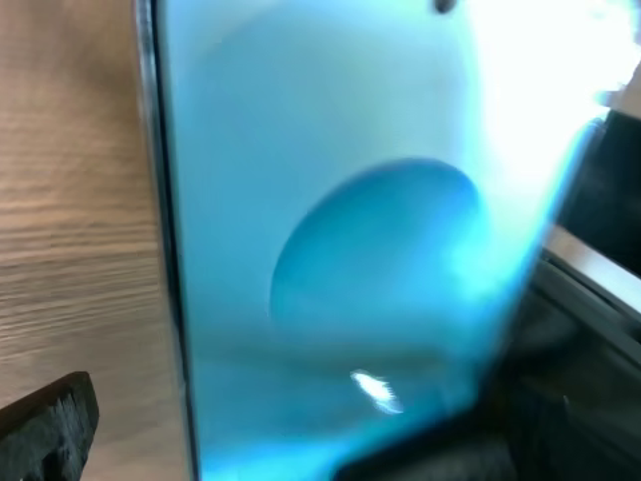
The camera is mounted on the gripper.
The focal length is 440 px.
* **depth order pixel <28, 287> vs pixel <183, 414> - farther:** pixel <183, 414>
* **more distant of pixel <135, 410> / pixel <146, 154>:** pixel <135, 410>
* **point-to-point distance pixel <28, 287>–pixel <135, 410>:** 66 mm
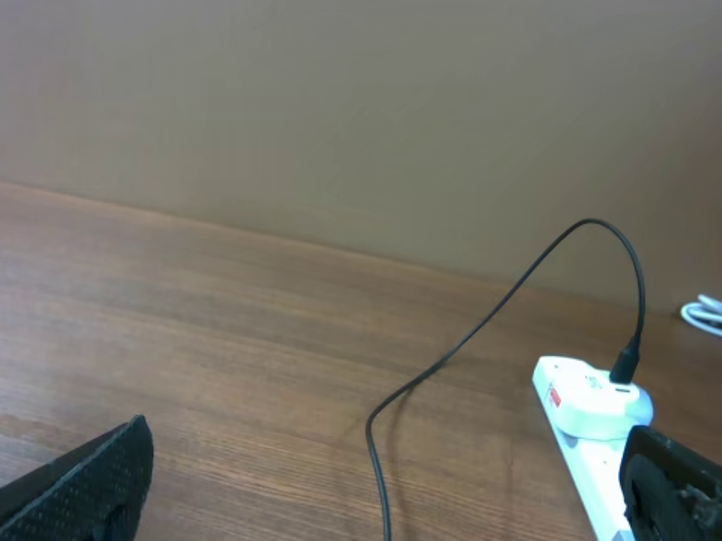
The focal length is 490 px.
* **depth order pixel <109, 299> vs pixel <393, 166> - farther:** pixel <393, 166>
* **more distant of pixel <66, 242> / pixel <181, 356>:** pixel <66, 242>
* **point-to-point distance pixel <181, 356>–pixel <393, 166>:** 328 mm
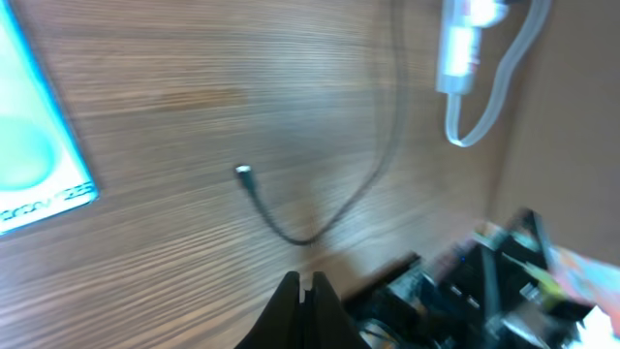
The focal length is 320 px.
* **depth order pixel <79, 119> vs pixel <535, 21> - farther:** pixel <535, 21>
* **more distant of pixel <111, 248> / pixel <258, 282>:** pixel <258, 282>
* **point-to-point distance pixel <79, 119>–pixel <401, 255>:** 553 mm
